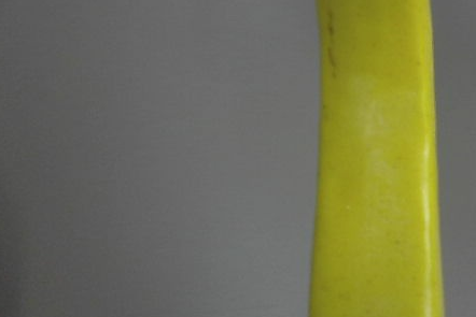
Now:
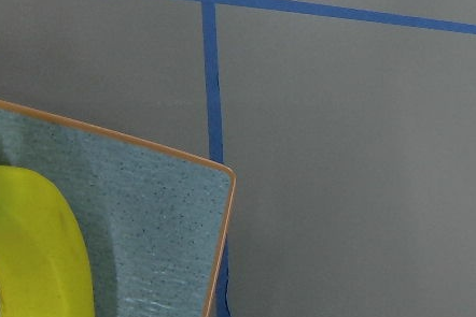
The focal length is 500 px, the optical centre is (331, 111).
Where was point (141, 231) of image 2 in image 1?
out of view
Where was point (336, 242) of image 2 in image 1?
out of view
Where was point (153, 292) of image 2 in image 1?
out of view
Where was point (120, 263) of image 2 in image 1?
out of view
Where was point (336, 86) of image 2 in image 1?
out of view
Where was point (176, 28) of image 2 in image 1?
out of view
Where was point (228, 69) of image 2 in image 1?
out of view
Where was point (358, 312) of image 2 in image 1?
out of view
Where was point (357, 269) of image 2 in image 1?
out of view
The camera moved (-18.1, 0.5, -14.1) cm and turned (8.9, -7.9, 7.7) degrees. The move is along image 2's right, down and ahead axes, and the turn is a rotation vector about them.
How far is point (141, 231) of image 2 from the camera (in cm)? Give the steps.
Same point in image 1: out of view, so can't triangulate
Estimated depth ≈ 28.2 cm
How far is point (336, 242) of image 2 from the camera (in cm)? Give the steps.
Same point in image 1: out of view, so can't triangulate
Estimated depth ≈ 39.4 cm
